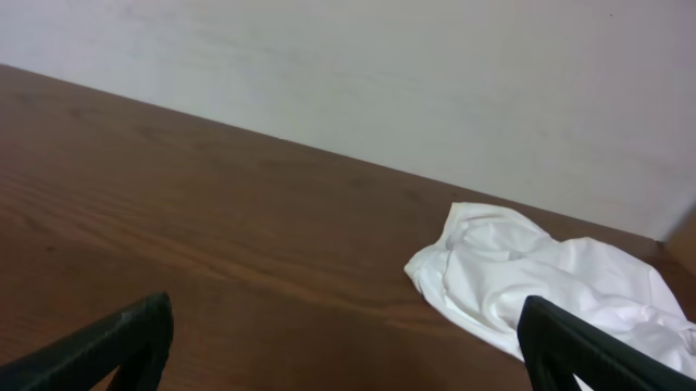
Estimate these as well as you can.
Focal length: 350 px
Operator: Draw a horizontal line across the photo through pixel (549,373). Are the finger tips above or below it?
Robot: above
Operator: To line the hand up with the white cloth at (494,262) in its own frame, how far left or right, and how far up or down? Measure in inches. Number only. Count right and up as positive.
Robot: 6.0, -5.6
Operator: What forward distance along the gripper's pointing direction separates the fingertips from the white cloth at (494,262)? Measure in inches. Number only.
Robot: 9.0
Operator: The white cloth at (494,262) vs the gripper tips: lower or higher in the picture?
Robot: higher
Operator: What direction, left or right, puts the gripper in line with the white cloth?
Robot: right
